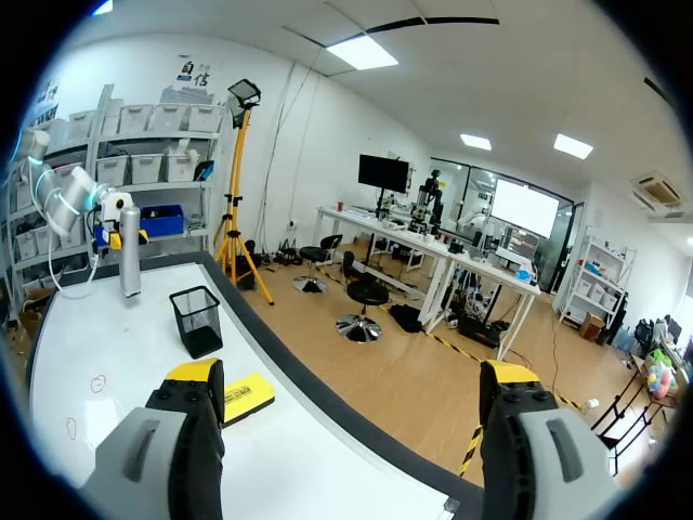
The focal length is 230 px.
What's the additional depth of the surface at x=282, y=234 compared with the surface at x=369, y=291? Approx. 1.27 m
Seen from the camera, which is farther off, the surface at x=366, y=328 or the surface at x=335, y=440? The surface at x=366, y=328
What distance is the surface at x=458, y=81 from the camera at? Approx. 1.90 m
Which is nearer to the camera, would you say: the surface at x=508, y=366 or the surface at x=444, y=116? The surface at x=508, y=366
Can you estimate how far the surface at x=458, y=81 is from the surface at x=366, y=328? Approx. 3.02 m
